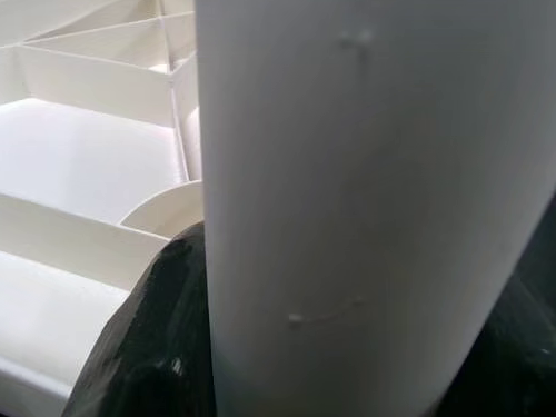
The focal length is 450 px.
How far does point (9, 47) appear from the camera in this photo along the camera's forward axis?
233 millimetres

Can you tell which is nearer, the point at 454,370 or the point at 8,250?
the point at 454,370

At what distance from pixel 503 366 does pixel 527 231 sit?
0.017 metres

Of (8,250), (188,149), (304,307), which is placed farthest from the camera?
(188,149)

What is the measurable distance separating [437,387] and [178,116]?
196 mm

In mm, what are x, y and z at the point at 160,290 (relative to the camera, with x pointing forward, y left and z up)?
(64, 17, -12)

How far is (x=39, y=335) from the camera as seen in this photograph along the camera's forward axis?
0.413 ft

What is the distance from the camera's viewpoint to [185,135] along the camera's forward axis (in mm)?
224

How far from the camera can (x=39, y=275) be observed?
0.484 ft

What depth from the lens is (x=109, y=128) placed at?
0.756ft

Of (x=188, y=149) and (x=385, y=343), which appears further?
(x=188, y=149)

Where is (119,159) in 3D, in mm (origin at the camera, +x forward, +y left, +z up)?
(212, 76, 24)

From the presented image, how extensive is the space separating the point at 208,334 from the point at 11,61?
240mm

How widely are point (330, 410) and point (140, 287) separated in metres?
0.031

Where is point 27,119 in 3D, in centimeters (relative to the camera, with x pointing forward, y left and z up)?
(23.4, 13.4, 4.8)

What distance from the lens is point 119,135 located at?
0.227 m

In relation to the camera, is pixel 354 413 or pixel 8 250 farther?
pixel 8 250

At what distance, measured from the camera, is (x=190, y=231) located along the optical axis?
0.076m

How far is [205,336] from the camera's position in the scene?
63mm

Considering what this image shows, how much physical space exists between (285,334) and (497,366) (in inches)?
1.07

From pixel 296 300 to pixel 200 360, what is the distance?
0.018m

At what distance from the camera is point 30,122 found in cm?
23.2

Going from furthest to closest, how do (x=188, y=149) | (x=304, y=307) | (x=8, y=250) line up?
(x=188, y=149) → (x=8, y=250) → (x=304, y=307)
